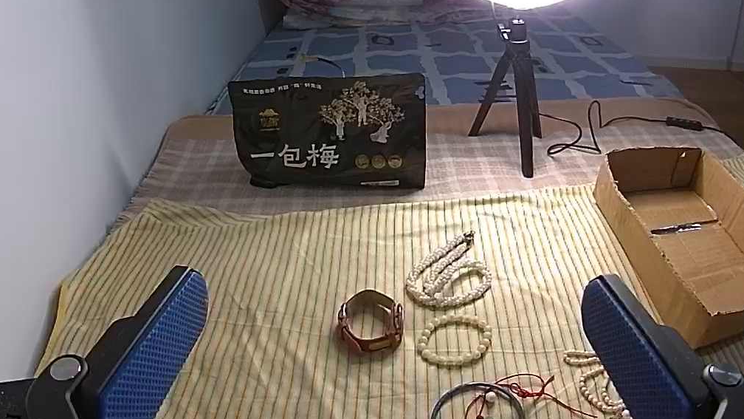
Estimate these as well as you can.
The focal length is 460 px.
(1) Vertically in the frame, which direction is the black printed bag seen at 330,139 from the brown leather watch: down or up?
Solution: up
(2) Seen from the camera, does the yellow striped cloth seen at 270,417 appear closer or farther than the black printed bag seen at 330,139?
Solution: closer
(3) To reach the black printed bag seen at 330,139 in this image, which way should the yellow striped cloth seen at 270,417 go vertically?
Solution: up
